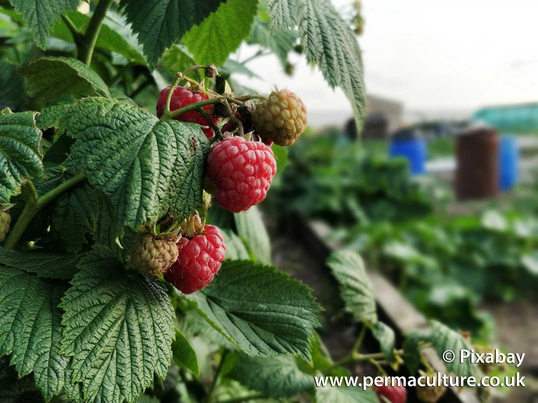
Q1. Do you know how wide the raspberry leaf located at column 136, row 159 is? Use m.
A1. Looks like 0.047 meters.

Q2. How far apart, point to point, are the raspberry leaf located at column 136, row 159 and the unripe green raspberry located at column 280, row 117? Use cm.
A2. approx 4.5 centimeters

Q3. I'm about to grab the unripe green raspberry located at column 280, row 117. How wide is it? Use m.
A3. Maybe 0.016 meters.

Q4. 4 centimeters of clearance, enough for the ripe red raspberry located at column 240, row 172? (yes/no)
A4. Yes.

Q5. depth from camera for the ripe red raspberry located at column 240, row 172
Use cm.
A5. Estimated at 22.7 centimeters.

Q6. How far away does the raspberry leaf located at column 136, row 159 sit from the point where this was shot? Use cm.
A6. The camera is 22.6 centimeters from the raspberry leaf located at column 136, row 159.

